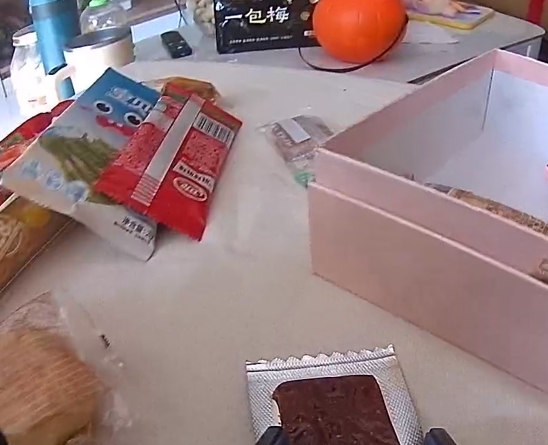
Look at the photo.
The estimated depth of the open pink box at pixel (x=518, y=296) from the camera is 0.162 m.
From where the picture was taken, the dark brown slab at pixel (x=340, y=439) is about 0.132 m away.
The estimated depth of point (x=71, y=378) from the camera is 0.164 m.
